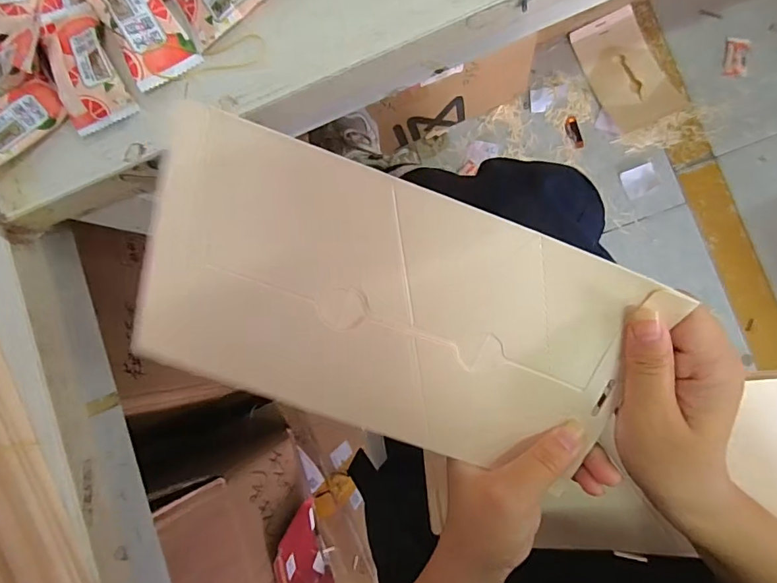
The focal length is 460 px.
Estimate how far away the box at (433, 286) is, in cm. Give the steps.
Opposite edges: (150, 222), (614, 396)
Actual span ≈ 24.1 cm
Apparent span = √((614 - 150)² + (396 - 222)²) = 496 px
Depth = focal length · actual span / apparent span = 460 · 24.1 / 496 = 22.4 cm
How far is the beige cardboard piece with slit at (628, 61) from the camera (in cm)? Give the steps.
Opposite edges: (601, 17), (655, 124)
Actual span ≈ 23.7 cm
Apparent span = √((655 - 601)² + (124 - 17)²) = 120 px
Depth = focal length · actual span / apparent span = 460 · 23.7 / 120 = 90.8 cm
